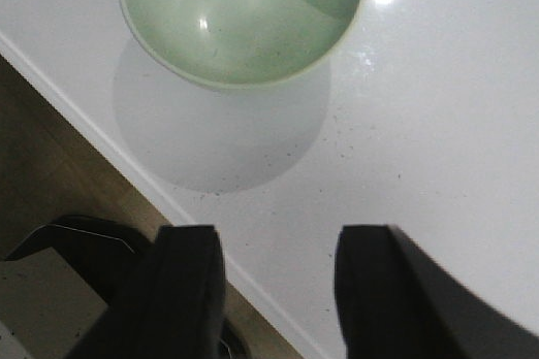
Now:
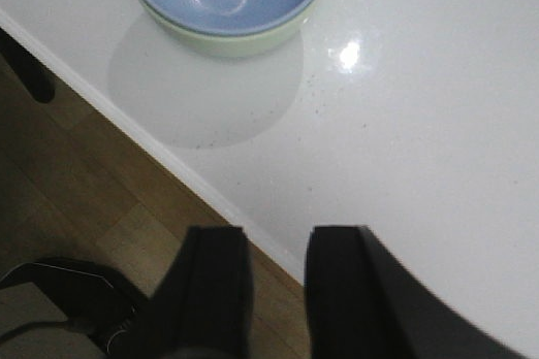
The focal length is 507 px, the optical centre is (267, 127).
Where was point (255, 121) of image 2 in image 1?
[271, 165]
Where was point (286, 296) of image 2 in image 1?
hidden
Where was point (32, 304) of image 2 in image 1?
[52, 273]
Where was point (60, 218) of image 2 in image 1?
[81, 175]
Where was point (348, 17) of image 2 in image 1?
[385, 34]
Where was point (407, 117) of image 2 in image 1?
[450, 165]
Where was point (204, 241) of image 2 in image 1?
on the gripper
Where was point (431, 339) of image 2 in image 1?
on the gripper
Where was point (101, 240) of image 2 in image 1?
[122, 200]
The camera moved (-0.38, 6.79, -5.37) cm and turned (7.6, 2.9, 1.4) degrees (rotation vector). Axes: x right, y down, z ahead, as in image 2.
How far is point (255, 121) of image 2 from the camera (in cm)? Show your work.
Match in image 1: (271, 165)
Lens distortion: small
With the camera's turn undone = (271, 165) rotated by (-7.6, -2.9, -1.4) degrees = (247, 234)
Disparity in y = 234 - 121 = 113 px
Pixels from centre = 234 - 127 = 107 px
Depth = (focal length * move down - pixels from centre * move ahead) / disparity = (507 * 6.79 - 107 * (-5.37)) / 113 = (3442.53 - (-574.59)) / 113 = 4017.12 / 113 = 35.5 cm
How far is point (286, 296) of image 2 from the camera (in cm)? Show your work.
Match in image 1: hidden, so can't triangulate
Estimated depth: about 107.4 cm
